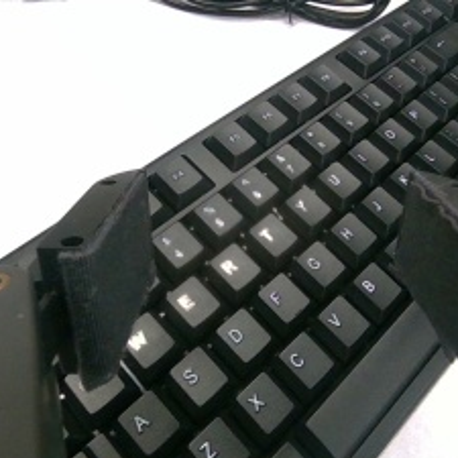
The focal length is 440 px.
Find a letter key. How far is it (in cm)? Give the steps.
Location: (263, 296)
Edges: (264, 287), (299, 321)
Size in the image = sqrt((299 - 264)^2 + (321 - 287)^2) = 49 px
Physical size: about 1.6 cm
Depth = focal length * physical size / size in the image = 440 * 1.6 / 49 = 14.4 cm
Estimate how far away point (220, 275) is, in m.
0.148
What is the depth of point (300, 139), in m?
0.181
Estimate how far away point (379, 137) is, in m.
0.186
